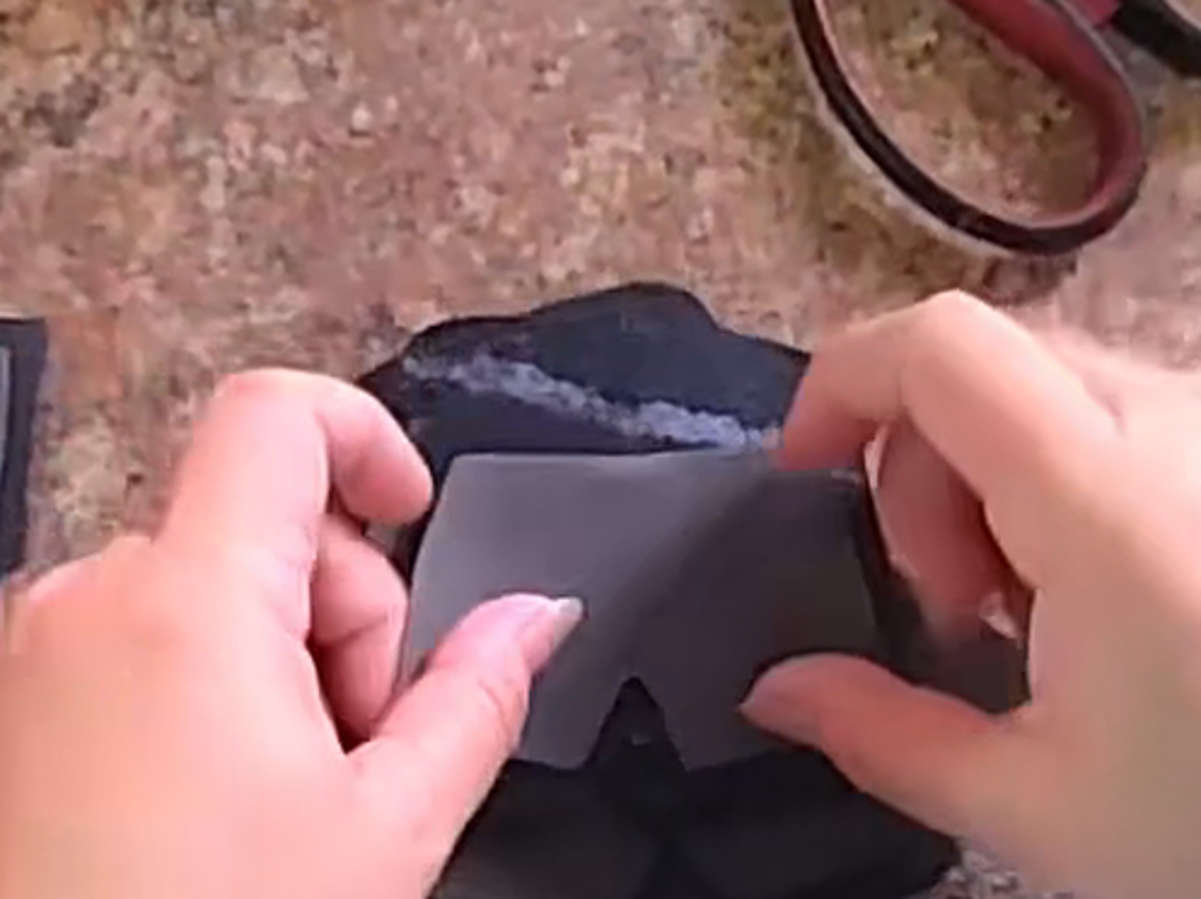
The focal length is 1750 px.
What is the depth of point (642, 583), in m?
0.302
